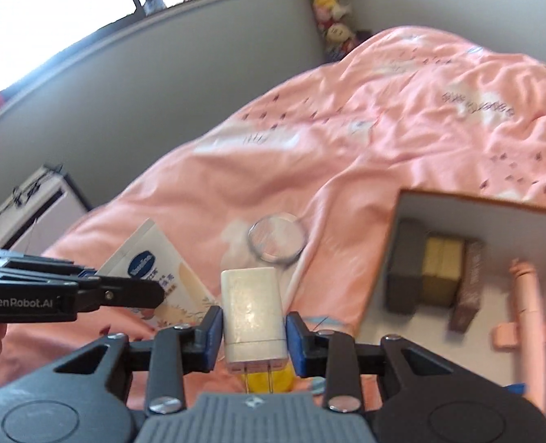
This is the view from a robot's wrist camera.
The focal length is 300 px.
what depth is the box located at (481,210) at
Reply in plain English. Measured from the camera, the box located at (481,210) is 26.9 cm away.
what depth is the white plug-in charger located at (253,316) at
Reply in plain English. Measured from the camera, the white plug-in charger located at (253,316) is 13.2 cm away.
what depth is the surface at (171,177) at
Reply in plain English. Measured from the camera, the surface at (171,177) is 44.2 cm away.
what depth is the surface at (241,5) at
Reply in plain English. Measured from the camera, the surface at (241,5) is 150.6 cm away.
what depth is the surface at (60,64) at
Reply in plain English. Measured from the camera, the surface at (60,64) is 99.2 cm away.
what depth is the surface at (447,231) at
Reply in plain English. Measured from the camera, the surface at (447,231) is 30.9 cm away.
